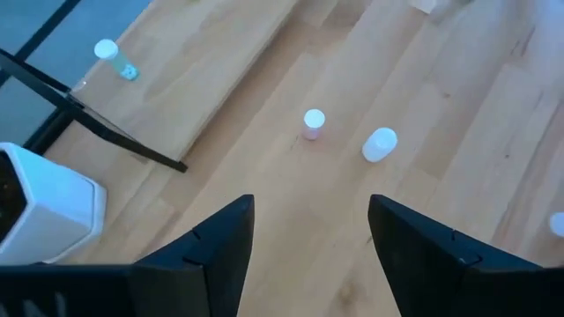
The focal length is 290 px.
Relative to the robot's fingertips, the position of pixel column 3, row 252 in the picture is lower.
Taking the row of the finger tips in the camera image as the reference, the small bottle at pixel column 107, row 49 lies above it.
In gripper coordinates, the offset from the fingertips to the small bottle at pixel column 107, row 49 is 9 in left, 3 in up and 11 in forward.
